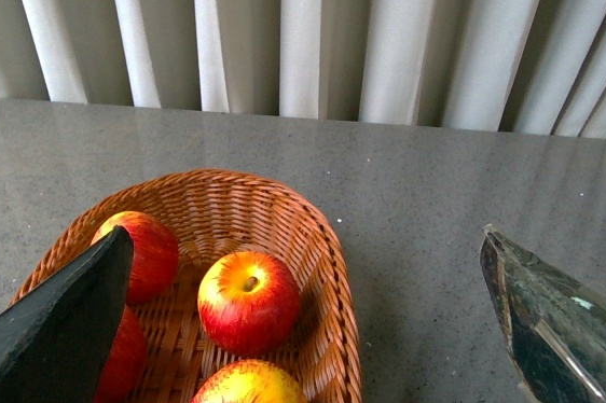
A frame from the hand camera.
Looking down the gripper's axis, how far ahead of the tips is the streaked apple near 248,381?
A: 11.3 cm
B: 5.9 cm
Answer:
B: 5.9 cm
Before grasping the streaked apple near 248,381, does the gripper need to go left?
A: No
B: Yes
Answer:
B: Yes
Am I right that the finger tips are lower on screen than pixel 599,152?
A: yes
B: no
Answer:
A: yes
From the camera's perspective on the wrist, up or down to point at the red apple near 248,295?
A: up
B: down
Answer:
B: down
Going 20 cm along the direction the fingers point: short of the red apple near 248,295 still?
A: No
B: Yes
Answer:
A: No
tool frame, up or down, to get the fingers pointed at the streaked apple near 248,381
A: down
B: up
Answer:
A: down
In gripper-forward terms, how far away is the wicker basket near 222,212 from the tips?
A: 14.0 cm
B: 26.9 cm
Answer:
B: 26.9 cm
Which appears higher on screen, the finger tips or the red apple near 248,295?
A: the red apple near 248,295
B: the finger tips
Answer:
B: the finger tips
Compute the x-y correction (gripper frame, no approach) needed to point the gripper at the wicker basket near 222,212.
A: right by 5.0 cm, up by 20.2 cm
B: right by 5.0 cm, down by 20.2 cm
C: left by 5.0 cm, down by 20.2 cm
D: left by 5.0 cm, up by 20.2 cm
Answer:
C: left by 5.0 cm, down by 20.2 cm
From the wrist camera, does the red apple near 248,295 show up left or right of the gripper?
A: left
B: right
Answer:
A: left
